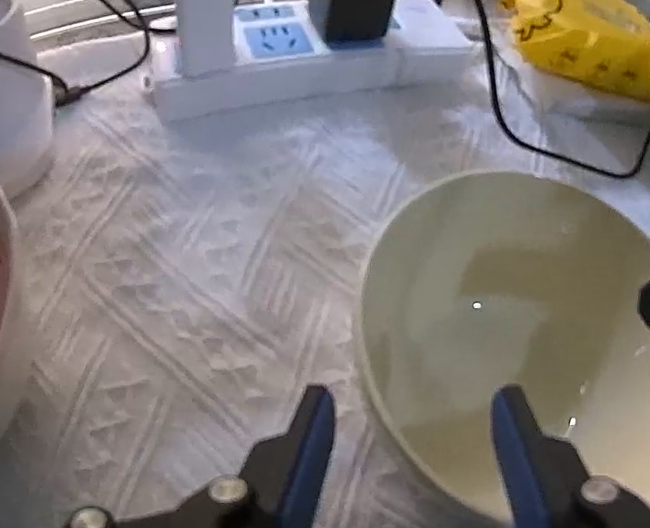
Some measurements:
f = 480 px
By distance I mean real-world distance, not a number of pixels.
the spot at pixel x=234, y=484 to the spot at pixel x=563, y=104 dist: 289 mm
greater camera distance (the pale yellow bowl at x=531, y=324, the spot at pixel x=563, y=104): The spot at pixel x=563, y=104
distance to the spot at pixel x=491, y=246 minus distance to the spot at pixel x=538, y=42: -72 mm
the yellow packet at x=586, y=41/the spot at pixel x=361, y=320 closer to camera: The spot at pixel x=361, y=320
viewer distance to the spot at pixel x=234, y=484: 80 mm
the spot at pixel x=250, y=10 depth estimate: 261 mm
